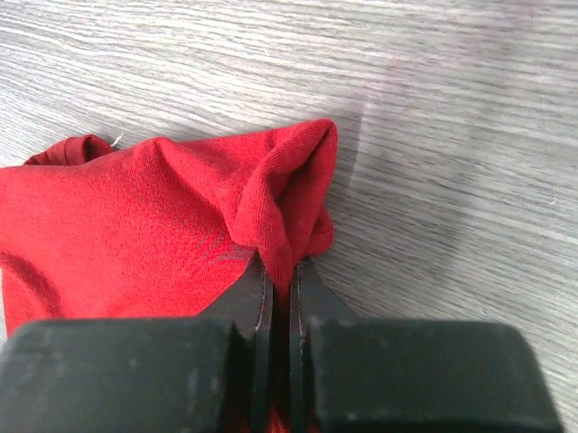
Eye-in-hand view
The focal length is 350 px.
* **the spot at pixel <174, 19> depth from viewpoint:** 159 millimetres
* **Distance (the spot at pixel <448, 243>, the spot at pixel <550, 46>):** 64 millimetres
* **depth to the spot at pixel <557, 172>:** 102 millimetres
